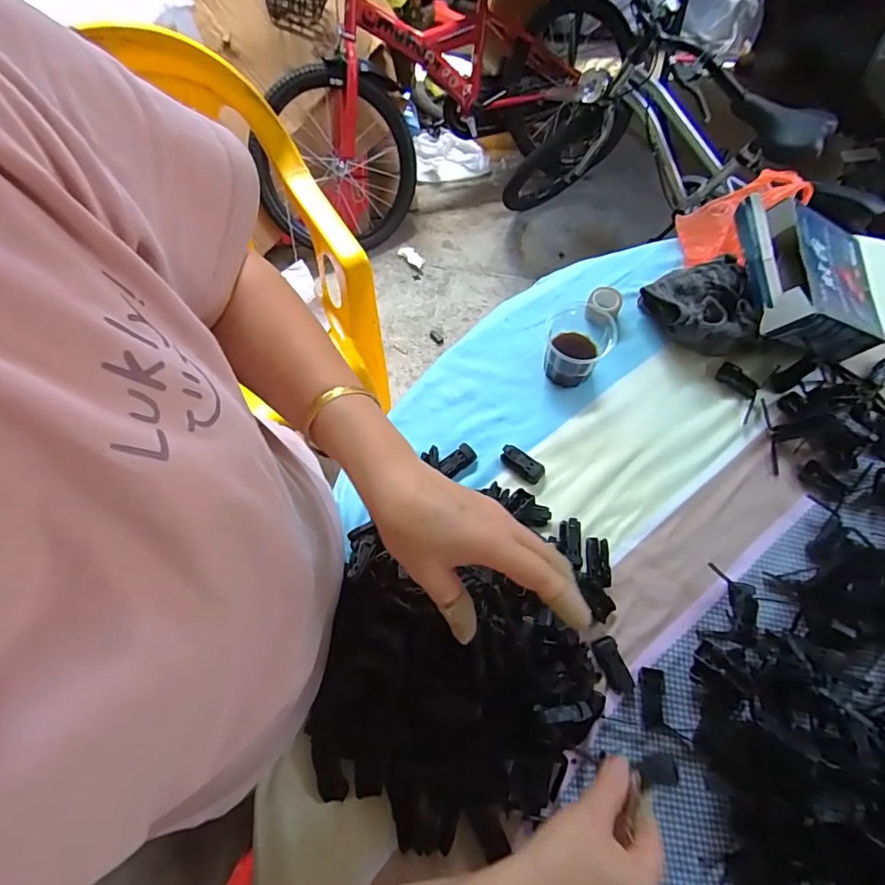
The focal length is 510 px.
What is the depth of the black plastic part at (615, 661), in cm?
45.1
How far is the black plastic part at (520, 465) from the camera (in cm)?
52.1
